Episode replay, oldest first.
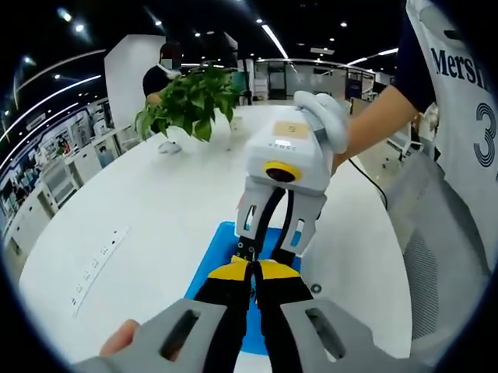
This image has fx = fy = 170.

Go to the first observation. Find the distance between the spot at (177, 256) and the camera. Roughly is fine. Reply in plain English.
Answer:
From where the picture was taken, the spot at (177, 256) is about 0.25 metres away.
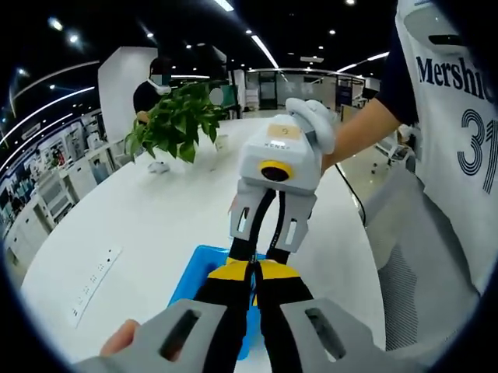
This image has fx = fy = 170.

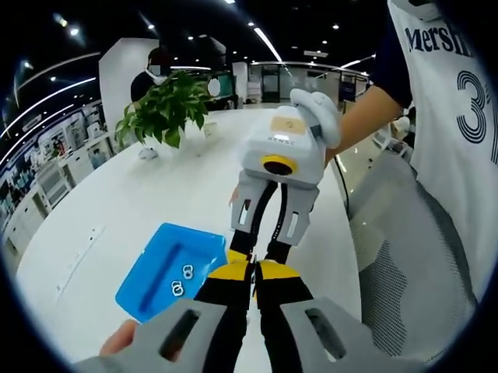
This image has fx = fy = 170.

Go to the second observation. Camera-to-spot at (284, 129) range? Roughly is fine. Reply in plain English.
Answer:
Along the camera's viewing axis, the spot at (284, 129) is 0.12 metres out.
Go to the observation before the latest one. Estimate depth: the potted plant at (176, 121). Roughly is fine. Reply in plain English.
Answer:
Along the camera's viewing axis, the potted plant at (176, 121) is 0.45 metres out.
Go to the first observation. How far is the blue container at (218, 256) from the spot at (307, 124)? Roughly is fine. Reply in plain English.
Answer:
Measured in 3D, the distance from the blue container at (218, 256) to the spot at (307, 124) is 0.20 metres.
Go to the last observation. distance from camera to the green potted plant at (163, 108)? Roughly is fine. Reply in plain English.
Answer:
The green potted plant at (163, 108) lies at roughly 0.42 metres from the camera.
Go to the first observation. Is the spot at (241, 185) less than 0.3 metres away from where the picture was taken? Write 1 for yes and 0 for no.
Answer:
0
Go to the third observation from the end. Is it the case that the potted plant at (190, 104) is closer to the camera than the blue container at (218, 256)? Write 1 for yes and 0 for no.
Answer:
0
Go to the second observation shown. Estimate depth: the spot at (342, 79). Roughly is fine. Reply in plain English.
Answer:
Along the camera's viewing axis, the spot at (342, 79) is 4.44 metres out.
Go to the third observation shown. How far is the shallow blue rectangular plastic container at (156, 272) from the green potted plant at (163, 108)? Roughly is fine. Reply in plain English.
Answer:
Between the shallow blue rectangular plastic container at (156, 272) and the green potted plant at (163, 108), the distance is 0.46 metres.
